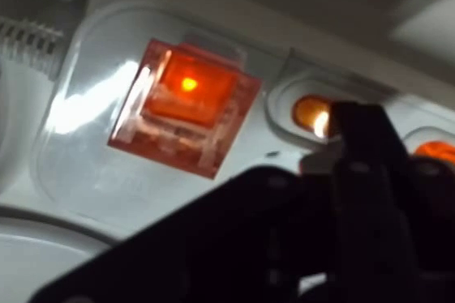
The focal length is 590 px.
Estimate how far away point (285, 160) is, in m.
0.179
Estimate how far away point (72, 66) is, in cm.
16.0
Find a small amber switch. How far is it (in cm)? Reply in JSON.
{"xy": [310, 112], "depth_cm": 17.1}
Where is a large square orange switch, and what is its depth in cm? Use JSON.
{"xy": [191, 94], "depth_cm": 16.4}
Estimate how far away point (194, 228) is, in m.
0.105
